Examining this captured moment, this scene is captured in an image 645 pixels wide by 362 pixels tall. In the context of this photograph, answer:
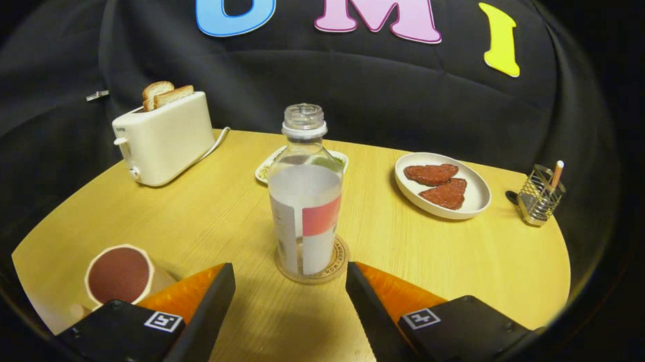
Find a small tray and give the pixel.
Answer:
(266, 163)

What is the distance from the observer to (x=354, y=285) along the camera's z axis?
12.7cm

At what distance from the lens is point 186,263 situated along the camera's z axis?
23.3 centimetres

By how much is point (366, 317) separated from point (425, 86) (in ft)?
2.017

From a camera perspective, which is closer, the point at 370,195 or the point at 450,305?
the point at 450,305

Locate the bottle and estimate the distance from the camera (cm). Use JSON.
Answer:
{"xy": [305, 195], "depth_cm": 15.1}

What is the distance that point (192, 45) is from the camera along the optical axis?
0.502 meters

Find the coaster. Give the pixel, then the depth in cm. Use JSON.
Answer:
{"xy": [337, 264], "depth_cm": 24.0}

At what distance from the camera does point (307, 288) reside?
21.9cm

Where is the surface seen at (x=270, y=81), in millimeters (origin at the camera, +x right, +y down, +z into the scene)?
(-139, -325, 569)

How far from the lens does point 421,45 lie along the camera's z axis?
1.458ft

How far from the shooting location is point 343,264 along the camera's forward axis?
242 millimetres

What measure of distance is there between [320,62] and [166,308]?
2.054ft

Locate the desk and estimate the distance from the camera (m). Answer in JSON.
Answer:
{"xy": [232, 209], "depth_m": 0.328}

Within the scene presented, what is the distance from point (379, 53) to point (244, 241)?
1.871 ft

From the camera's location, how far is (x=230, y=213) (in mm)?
319

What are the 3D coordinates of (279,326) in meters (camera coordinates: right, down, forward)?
(-0.036, 0.167, 0.177)

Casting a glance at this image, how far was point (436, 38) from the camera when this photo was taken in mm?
418

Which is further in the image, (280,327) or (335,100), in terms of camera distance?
(335,100)

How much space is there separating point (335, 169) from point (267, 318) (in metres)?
0.183

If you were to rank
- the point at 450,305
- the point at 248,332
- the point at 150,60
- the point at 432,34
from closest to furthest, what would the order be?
the point at 450,305, the point at 248,332, the point at 432,34, the point at 150,60
